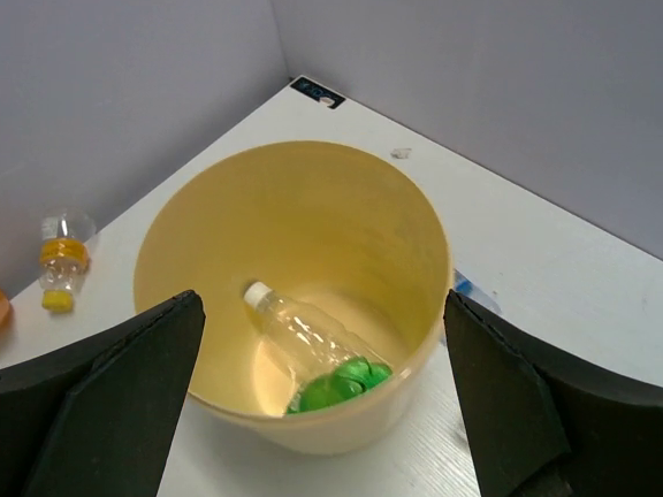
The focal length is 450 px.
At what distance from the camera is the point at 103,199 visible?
2.315ft

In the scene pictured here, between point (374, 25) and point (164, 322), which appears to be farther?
point (374, 25)

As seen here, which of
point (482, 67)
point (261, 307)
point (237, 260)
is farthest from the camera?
point (482, 67)

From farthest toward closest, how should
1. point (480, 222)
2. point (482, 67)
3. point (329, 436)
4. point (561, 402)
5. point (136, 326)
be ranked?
point (480, 222) → point (482, 67) → point (329, 436) → point (136, 326) → point (561, 402)

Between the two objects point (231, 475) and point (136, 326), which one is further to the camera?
point (231, 475)

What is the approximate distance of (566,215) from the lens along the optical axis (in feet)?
1.97

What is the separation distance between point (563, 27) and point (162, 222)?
17.04 inches

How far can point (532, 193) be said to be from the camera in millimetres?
626

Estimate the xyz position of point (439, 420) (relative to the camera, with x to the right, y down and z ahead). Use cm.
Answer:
(11.7, 18.6, 48.2)

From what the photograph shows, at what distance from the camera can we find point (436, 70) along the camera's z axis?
60.5 cm

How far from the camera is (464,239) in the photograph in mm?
600

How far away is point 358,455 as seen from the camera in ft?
1.55

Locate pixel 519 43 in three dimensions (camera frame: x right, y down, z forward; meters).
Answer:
(0.210, -0.229, 0.495)

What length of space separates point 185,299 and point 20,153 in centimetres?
59.0

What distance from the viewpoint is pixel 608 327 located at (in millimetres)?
513

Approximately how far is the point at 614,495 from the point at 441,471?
446 millimetres

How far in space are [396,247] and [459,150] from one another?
0.994ft

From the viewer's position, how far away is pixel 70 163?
641 mm

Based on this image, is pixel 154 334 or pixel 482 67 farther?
pixel 482 67

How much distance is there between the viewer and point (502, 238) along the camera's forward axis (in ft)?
1.95

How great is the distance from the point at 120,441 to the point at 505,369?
8.3cm

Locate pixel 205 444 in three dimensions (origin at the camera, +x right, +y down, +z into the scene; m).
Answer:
(-0.140, 0.218, 0.498)

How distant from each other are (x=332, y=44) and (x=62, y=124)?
0.41 m
